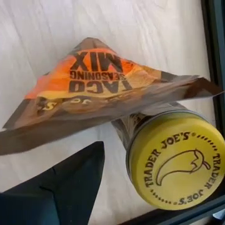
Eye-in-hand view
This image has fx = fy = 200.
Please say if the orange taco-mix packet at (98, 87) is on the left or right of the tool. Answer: left
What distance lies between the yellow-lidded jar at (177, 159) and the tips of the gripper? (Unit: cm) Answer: 2.0
